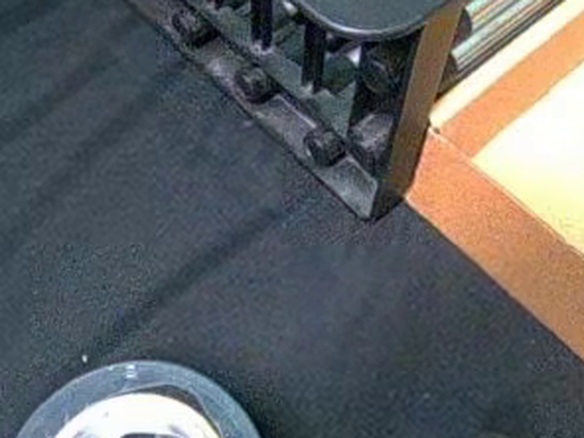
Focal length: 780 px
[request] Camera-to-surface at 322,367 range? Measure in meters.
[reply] 0.206
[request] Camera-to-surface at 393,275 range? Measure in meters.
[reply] 0.221
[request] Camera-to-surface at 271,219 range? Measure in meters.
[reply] 0.230
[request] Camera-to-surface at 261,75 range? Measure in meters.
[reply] 0.239
